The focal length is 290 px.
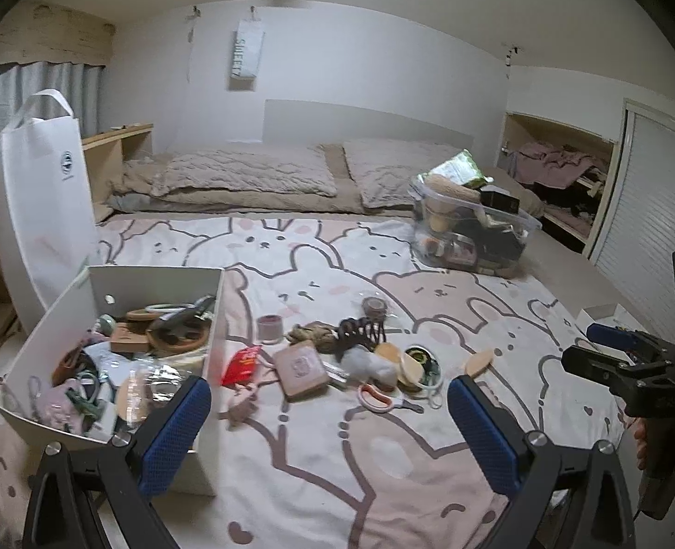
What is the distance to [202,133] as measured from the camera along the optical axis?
1.145m

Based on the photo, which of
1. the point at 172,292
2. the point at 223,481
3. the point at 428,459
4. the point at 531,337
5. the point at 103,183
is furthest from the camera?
the point at 103,183

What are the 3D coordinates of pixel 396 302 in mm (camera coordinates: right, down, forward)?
(125, 59, 593)

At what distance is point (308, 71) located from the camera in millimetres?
1096

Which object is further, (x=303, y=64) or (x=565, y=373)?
(x=303, y=64)

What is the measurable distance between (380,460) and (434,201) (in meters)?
0.630

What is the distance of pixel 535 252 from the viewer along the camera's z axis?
0.977m

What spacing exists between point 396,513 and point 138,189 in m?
1.129

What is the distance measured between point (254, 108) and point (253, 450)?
53.38 inches

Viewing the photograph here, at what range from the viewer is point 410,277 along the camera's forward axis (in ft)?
2.294

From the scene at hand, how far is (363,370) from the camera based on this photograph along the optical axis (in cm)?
38.5

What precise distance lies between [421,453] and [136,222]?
0.955 meters

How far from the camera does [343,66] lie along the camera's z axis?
1.112 m

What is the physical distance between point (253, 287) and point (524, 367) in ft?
1.898

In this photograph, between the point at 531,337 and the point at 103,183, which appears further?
the point at 103,183

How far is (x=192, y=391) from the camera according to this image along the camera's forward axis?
0.297ft

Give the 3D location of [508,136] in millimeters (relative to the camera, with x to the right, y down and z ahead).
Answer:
(1086, -898, 1421)

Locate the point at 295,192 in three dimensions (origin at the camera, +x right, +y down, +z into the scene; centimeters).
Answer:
(-14.7, -29.2, 98.0)

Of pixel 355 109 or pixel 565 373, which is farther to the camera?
pixel 355 109

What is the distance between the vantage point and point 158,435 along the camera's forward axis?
0.063 metres

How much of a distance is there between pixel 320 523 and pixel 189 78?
1.571 m

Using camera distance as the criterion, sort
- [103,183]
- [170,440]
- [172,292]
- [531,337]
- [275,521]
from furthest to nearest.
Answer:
[103,183], [531,337], [172,292], [275,521], [170,440]

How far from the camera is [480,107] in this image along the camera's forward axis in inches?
52.48
